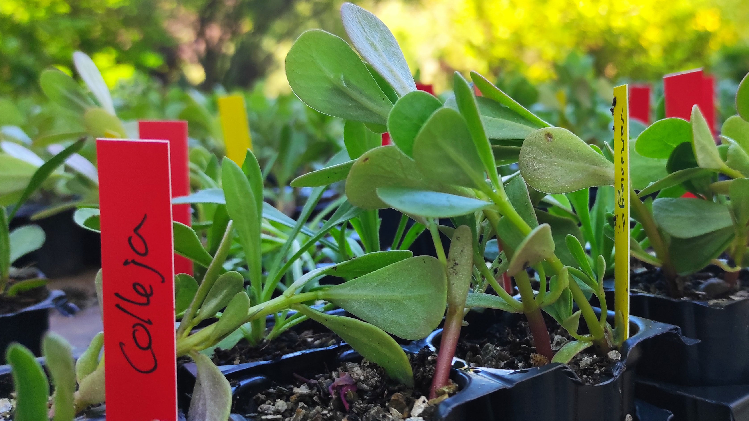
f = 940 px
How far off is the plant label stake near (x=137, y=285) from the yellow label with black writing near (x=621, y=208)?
That's roughly 13.4 cm.
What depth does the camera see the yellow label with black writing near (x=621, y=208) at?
Looks like 27.0 cm.
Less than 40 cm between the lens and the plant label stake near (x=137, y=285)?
yes
